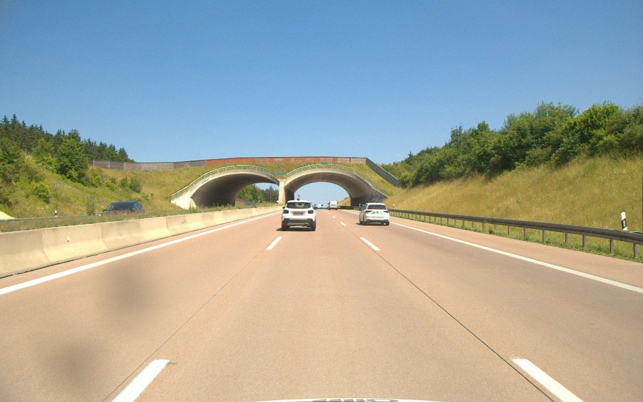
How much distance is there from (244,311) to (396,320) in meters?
2.08

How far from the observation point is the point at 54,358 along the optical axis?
16.9ft

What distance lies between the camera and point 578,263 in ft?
44.4

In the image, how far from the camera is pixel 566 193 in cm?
3220

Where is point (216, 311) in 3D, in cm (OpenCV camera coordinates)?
(-152, 150, 746)

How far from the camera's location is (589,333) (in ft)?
20.9

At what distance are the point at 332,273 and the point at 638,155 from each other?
2857 cm

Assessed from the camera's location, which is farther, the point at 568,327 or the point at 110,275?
the point at 110,275

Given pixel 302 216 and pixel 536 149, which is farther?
pixel 536 149

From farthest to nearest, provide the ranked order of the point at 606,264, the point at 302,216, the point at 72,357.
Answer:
the point at 302,216 → the point at 606,264 → the point at 72,357

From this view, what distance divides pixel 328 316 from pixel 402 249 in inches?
408

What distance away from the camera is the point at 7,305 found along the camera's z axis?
7.73 metres

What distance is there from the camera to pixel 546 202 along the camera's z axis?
31.4m

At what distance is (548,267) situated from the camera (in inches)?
502

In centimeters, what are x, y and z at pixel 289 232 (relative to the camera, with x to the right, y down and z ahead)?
(-176, 156, 2550)

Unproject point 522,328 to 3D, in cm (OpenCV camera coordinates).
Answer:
(238, 151, 657)

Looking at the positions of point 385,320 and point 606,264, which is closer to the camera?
point 385,320

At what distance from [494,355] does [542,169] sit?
42330mm

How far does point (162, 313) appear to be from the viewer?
7261mm

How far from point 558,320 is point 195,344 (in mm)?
4609

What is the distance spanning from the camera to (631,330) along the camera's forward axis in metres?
6.56

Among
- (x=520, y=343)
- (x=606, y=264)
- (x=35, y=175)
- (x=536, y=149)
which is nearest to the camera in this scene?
(x=520, y=343)

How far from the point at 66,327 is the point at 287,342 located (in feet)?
8.96
